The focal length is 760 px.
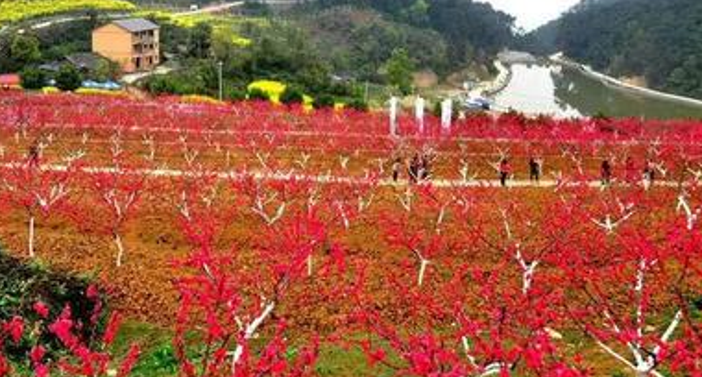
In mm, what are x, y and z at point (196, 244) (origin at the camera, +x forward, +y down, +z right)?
(18363, 1380, -3760)

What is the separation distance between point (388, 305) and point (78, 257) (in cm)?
718

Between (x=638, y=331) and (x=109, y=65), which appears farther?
(x=109, y=65)

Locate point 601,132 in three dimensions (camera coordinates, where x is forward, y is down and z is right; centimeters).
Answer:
(3499, -254, 1094)

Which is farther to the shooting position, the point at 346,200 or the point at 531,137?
the point at 531,137

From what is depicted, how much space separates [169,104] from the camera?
131 ft

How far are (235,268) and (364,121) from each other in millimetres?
21324

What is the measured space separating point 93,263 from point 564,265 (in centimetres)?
966

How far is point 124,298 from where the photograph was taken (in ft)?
47.9

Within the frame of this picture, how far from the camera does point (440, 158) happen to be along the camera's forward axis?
30.3 m

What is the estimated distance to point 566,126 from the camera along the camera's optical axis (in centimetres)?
3534

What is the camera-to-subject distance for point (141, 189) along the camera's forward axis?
809 inches

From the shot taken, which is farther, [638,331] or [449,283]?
[449,283]

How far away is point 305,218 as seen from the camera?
1752 centimetres

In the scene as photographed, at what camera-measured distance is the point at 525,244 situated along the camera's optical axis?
16974mm

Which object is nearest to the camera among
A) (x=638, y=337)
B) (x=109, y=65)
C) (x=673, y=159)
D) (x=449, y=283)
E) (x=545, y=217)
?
(x=638, y=337)

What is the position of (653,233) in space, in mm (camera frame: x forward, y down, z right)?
(18675, 1012, 6926)

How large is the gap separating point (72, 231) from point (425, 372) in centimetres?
1363

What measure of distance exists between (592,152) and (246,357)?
25848 millimetres

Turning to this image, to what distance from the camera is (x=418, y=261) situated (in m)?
17.3

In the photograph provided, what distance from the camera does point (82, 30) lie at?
229 ft

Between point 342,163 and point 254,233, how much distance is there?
8.57 m

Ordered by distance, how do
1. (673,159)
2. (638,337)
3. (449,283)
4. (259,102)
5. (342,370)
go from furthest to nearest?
(259,102) > (673,159) > (449,283) > (342,370) > (638,337)
